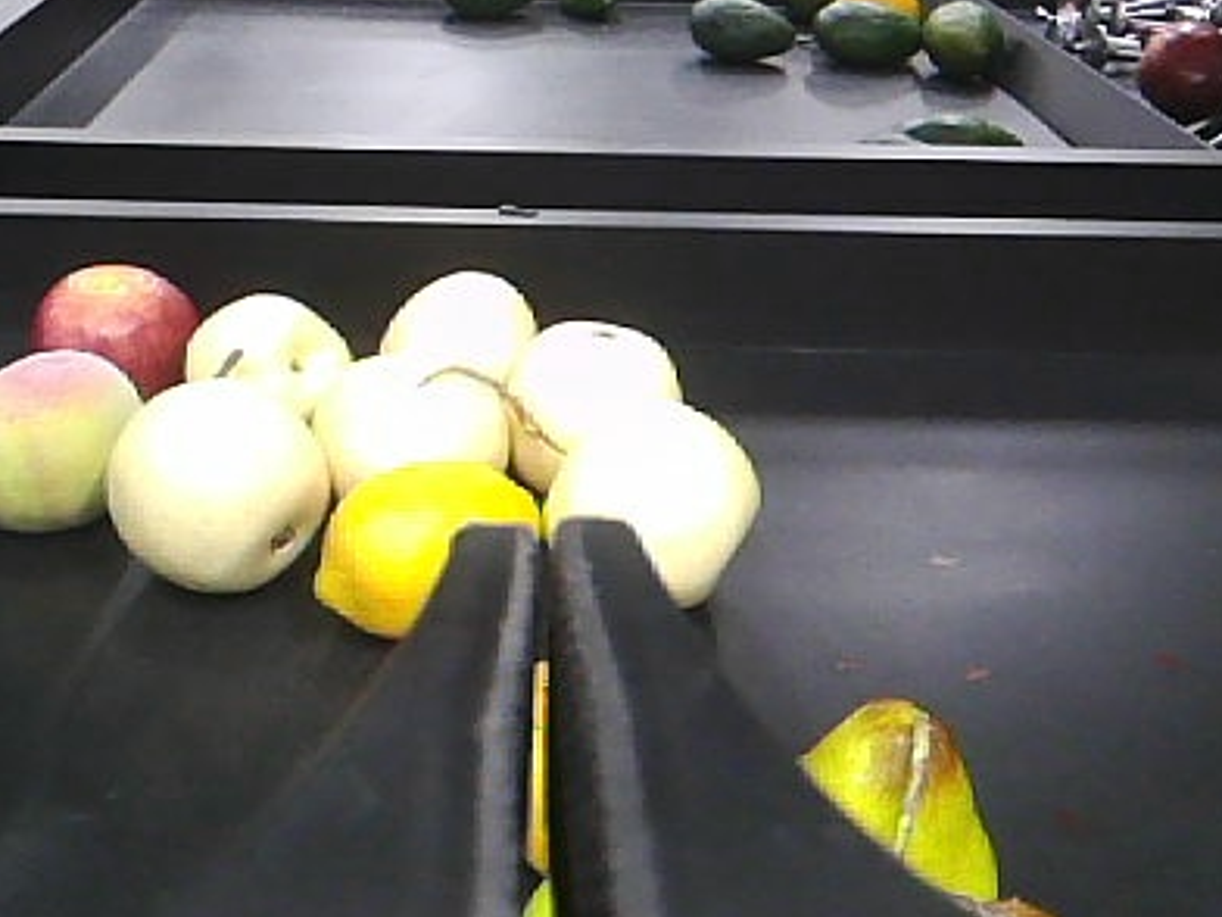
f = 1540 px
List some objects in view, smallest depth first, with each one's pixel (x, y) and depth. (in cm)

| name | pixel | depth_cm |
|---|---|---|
| yellow green fruit | [890, 765] | 41.0 |
| yellow lemon | [388, 541] | 56.3 |
| red apple | [132, 316] | 71.6 |
| green avocado | [958, 129] | 104.1 |
| green avocado | [874, 35] | 133.7 |

